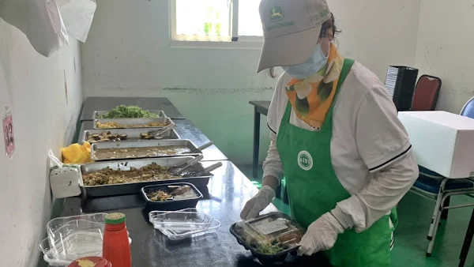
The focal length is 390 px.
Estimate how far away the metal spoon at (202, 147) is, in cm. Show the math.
Opposite edges: (190, 153), (212, 141)
Real size across the view: about 13.4 cm
Size in the image = sqrt((212 - 190)^2 + (153 - 141)^2) = 25 px
Distance = focal length * real size / size in the image = 390 * 13.4 / 25 = 209.0 cm
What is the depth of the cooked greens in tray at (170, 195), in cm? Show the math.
Opposite edges: (146, 195), (194, 190)
Real size across the view: about 18.2 cm
Size in the image = sqrt((194 - 146)^2 + (195 - 190)^2) = 48 px
Distance = focal length * real size / size in the image = 390 * 18.2 / 48 = 147.9 cm
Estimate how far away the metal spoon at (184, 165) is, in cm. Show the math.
Opposite edges: (170, 172), (203, 157)
Real size across the view: about 16.3 cm
Size in the image = sqrt((203 - 170)^2 + (172 - 157)^2) = 36 px
Distance = focal length * real size / size in the image = 390 * 16.3 / 36 = 176.6 cm
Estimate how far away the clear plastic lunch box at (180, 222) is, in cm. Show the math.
Opposite edges: (153, 227), (219, 221)
Real size across the view: about 22.1 cm
Size in the image = sqrt((219 - 153)^2 + (227 - 221)^2) = 66 px
Distance = focal length * real size / size in the image = 390 * 22.1 / 66 = 130.6 cm
